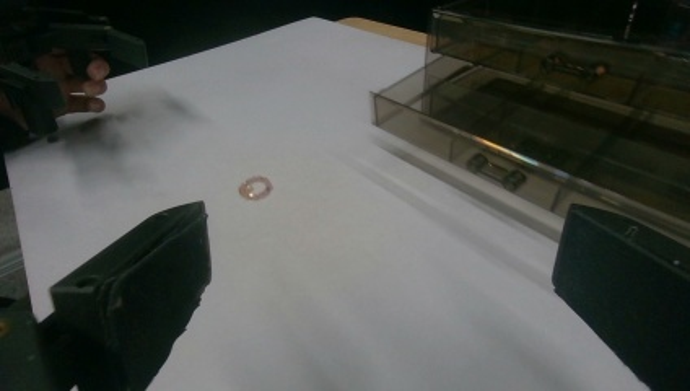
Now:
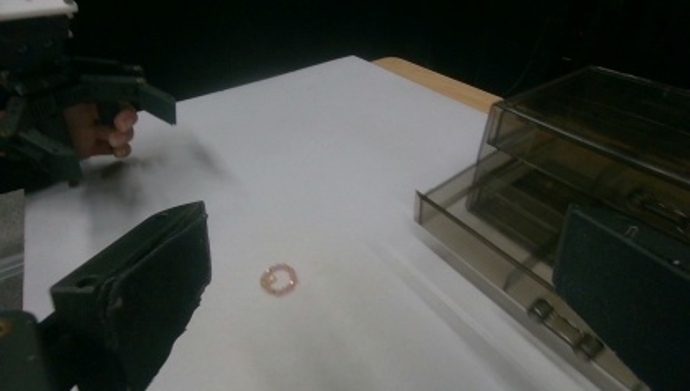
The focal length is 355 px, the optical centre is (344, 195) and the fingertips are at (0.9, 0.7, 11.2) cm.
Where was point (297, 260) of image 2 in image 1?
[270, 172]
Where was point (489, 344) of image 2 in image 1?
[442, 212]
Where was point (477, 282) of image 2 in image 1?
[433, 172]
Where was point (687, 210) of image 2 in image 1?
[587, 64]
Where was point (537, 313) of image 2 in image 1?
[474, 164]
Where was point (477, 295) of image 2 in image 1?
[433, 181]
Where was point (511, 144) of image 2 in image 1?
[454, 51]
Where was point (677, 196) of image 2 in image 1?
[582, 55]
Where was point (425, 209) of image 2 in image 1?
[380, 106]
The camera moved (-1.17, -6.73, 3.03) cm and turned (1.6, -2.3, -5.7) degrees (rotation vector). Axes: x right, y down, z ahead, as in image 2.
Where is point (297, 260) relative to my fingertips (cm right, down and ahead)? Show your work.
Same point in image 1: (270, 172)
Lens distortion: small
Corrected for the turn = (270, 172) rotated by (-1.6, 2.3, 5.7) degrees = (287, 176)
Disparity in y = 176 − 260 = -84 px
Pixels from centre = 176 − 195 = -19 px
Depth = (focal length × move down − pixels from centre × move ahead) ÷ disparity = (355 × (-6.73) − (-19) × 3.03) ÷ (-84) = (-2389.15 − (-57.57)) ÷ (-84) = -2331.58 ÷ (-84) = 27.8 cm
Right of the camera = (x − centre x) × depth ÷ focal length = (297 − 344) × 27.8 ÷ 355 = -3.7 cm
Down from the camera = (y − centre y) × depth ÷ focal length = (260 − 195) × 27.8 ÷ 355 = 5.1 cm
From the fingertips = (right, down, depth) − fingertips = (-3.7, 5.1, 27.8) − (0.9, 0.7, 11.2) = (-4.6, 4.4, 16.6) cm
Between the fingers? no
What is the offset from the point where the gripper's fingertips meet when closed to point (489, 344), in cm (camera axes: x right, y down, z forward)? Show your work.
Same point in image 1: (442, 212)
Lens distortion: small
Corrected for the turn = (442, 212) rotated by (-1.6, 2.3, 5.7) degrees = (455, 233)
Disparity in y = 233 − 344 = -111 px
Pixels from centre = 233 − 195 = 38 px
Depth = (focal length × move down − pixels from centre × move ahead) ÷ disparity = (355 × (-6.73) − 38 × 3.03) ÷ (-111) = (-2389.15 − 115.14) ÷ (-111) = -2504.29 ÷ (-111) = 22.6 cm
Right of the camera ≈ 9.2 cm
Down from the camera ≈ 9.6 cm
From the fingertips = (right, down, depth) − fingertips = (9.2, 9.6, 22.6) − (0.9, 0.7, 11.2) = (8.3, 8.9, 11.4) cm
Between the fingers? no
